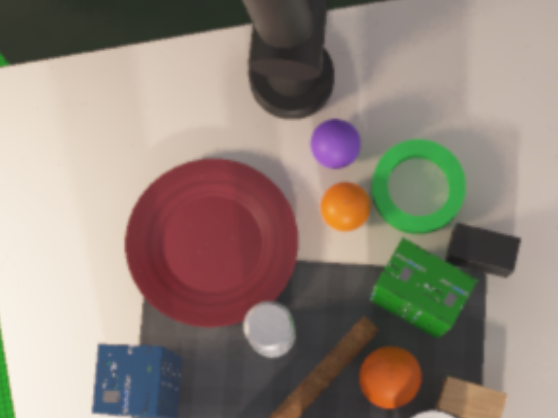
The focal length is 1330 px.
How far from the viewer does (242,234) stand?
1.60 m

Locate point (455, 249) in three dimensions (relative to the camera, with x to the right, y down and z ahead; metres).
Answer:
(0.205, 0.048, 1.534)

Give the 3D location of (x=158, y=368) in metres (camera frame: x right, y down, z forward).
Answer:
(-0.120, 0.162, 1.384)

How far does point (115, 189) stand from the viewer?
1.62 meters

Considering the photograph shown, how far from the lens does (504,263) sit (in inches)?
60.22

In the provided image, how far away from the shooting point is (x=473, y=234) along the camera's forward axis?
1536 millimetres

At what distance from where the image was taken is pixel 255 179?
1603 mm

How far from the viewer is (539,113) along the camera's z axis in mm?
1625

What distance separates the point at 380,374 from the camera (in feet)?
4.96

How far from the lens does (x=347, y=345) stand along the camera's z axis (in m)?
1.56

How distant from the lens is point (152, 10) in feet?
6.37
